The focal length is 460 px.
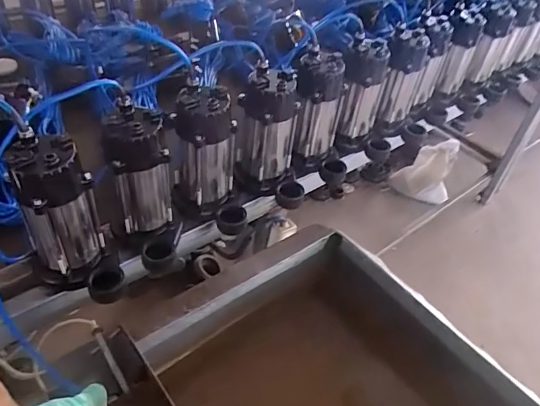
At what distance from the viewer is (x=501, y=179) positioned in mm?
2074

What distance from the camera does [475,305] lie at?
1.799 metres

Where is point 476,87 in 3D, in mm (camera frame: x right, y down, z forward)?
(567, -317, 1261)

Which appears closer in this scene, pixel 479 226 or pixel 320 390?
pixel 320 390

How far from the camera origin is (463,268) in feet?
6.239

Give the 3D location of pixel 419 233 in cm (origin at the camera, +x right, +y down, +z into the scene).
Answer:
(64.9, 13.0, 198.8)

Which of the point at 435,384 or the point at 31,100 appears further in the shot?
the point at 31,100

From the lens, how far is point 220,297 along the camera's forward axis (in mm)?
763

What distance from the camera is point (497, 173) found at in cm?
201.0

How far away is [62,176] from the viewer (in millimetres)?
597

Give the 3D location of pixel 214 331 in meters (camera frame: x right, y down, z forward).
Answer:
(-0.097, 0.225, 0.803)

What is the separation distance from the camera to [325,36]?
1413 millimetres

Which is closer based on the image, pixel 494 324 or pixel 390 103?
pixel 390 103

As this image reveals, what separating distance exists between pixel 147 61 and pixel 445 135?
5.098 ft

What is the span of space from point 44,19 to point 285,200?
2.513 feet

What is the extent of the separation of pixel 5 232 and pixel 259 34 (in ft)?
2.817

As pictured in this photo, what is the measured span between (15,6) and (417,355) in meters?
1.244

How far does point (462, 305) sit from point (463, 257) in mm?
227

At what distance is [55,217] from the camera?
622 millimetres

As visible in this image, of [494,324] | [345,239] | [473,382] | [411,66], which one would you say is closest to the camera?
[473,382]

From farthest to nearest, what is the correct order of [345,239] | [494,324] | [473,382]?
1. [494,324]
2. [345,239]
3. [473,382]

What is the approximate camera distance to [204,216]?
851 mm

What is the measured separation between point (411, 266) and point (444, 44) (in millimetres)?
1068
